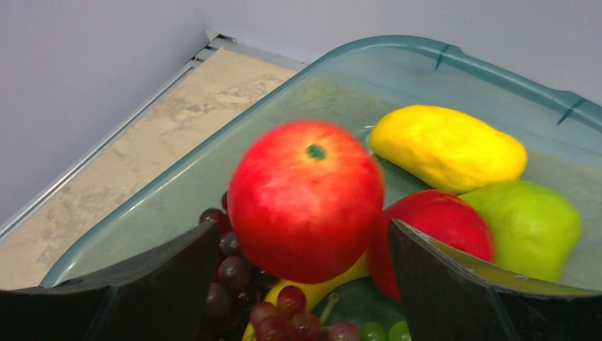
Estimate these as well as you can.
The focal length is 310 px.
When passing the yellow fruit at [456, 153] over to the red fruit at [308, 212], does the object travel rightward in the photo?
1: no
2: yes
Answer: 1
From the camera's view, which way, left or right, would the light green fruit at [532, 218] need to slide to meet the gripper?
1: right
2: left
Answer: 2
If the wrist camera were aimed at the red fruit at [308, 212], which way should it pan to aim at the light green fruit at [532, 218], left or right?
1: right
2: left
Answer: 1
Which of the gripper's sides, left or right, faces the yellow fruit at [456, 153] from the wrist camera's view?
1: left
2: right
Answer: 2
